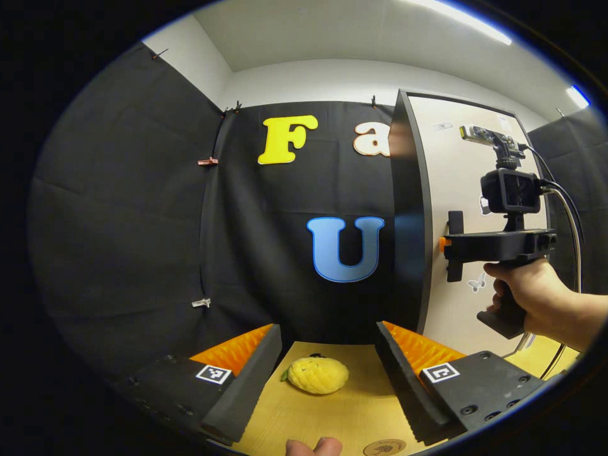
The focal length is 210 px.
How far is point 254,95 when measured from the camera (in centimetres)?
93.1

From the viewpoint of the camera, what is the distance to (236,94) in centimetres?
94.4

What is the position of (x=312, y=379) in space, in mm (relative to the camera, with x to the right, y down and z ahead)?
(9, 491, 428)

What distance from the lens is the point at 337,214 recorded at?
2.695 feet

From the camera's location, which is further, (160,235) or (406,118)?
(160,235)

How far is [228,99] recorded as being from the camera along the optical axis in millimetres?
945

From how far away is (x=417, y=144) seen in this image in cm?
33.7

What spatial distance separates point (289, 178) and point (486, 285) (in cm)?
82.5

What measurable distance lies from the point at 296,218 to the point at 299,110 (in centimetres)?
63.9

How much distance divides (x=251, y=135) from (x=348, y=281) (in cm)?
89.2

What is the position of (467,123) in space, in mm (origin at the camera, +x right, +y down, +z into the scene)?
(378, -288, 299)

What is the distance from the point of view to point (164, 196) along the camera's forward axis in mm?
623

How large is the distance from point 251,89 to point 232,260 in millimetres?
1122

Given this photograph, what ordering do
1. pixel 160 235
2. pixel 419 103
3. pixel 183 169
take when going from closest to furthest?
1. pixel 419 103
2. pixel 160 235
3. pixel 183 169

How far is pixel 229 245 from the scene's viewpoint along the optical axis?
0.850 metres

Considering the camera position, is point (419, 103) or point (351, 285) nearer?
point (419, 103)

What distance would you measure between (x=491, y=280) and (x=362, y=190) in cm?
64.4

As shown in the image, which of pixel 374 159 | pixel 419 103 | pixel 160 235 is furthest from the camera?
pixel 374 159

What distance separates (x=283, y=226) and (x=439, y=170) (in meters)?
0.639

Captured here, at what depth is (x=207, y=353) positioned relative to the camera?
0.289 ft

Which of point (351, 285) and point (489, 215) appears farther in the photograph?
point (351, 285)

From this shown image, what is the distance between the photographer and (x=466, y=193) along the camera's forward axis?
1.001ft

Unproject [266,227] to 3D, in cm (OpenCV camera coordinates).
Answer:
(-15.8, -0.2, 84.9)
